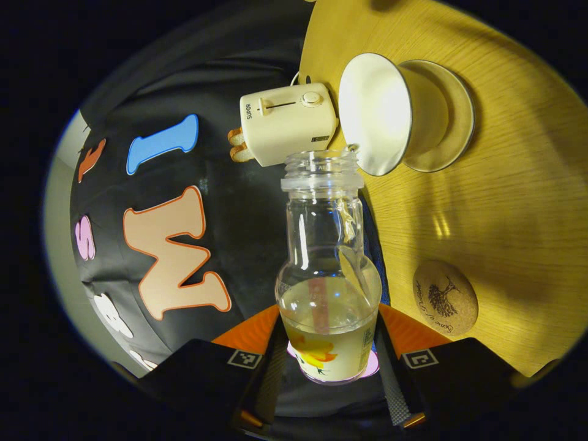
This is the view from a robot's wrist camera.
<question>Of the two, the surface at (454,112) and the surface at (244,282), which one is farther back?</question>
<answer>The surface at (244,282)</answer>
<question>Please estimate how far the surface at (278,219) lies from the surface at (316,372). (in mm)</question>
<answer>463mm</answer>
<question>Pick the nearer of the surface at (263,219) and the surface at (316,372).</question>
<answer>The surface at (316,372)</answer>
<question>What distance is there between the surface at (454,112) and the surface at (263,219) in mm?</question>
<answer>503mm</answer>
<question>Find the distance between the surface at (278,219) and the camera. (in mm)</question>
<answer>540mm</answer>
